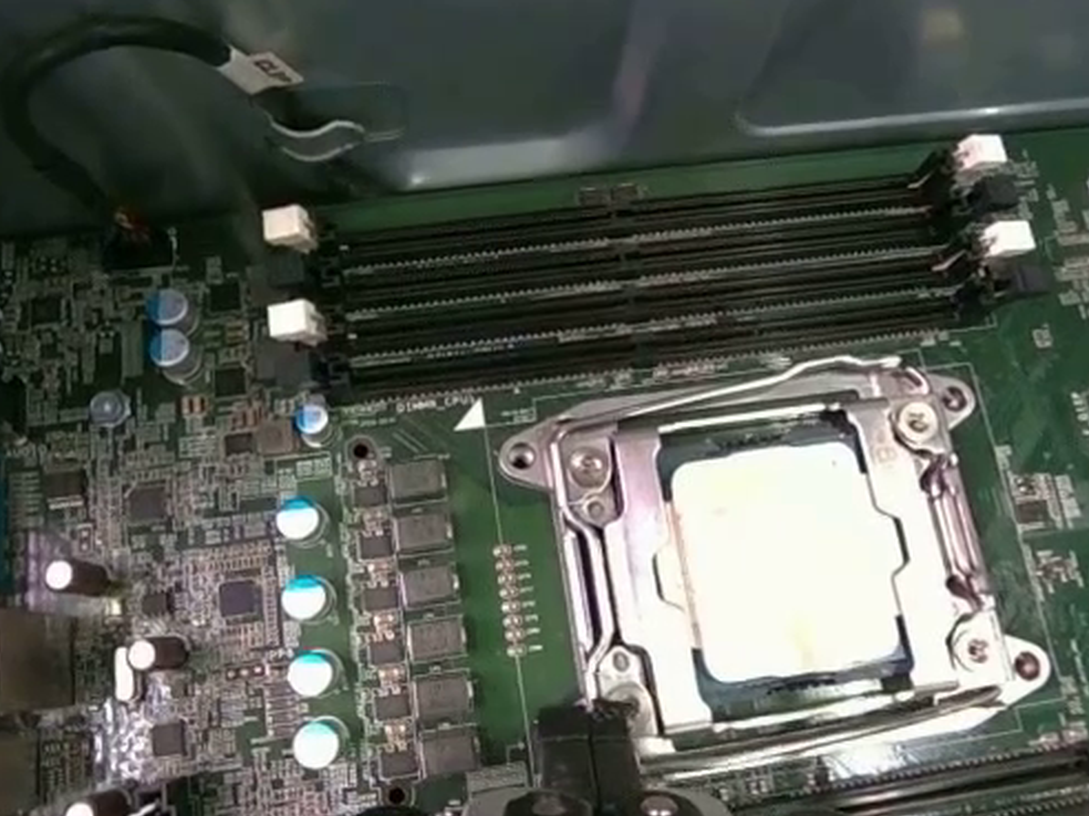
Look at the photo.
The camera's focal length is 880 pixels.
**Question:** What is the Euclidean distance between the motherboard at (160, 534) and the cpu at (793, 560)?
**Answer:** 0.124 m

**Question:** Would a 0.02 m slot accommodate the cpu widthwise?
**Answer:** no

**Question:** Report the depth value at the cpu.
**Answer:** 0.170 m

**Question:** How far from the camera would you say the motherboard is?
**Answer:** 0.172 m

